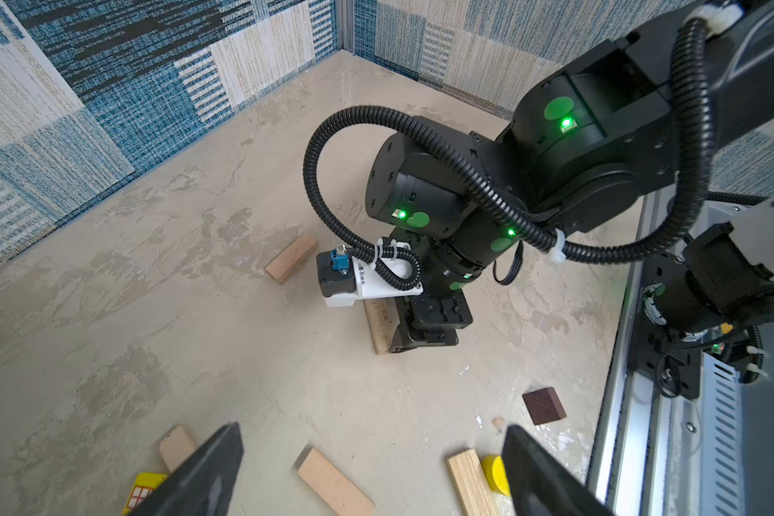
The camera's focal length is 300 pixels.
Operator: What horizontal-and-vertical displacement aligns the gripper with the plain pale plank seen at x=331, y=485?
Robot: 36 mm left; 229 mm down
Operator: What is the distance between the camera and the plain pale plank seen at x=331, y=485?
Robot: 279 mm
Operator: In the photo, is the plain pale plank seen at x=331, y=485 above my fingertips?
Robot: no
